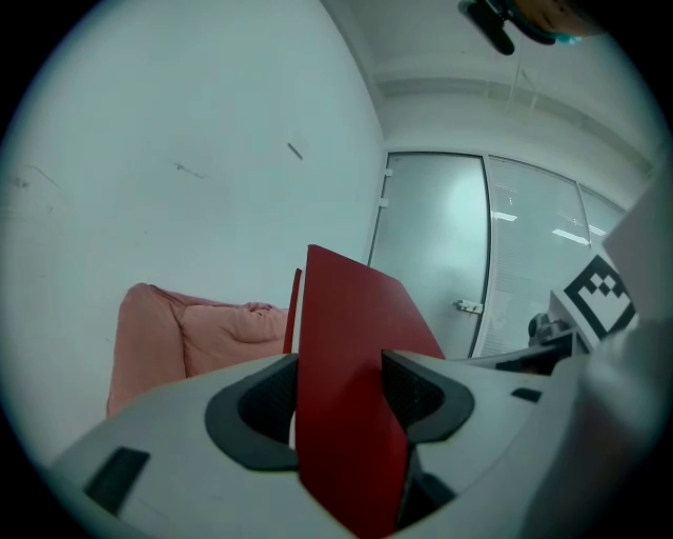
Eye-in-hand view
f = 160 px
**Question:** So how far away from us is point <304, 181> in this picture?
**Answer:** 56.8 cm

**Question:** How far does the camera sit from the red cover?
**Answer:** 9.6 cm

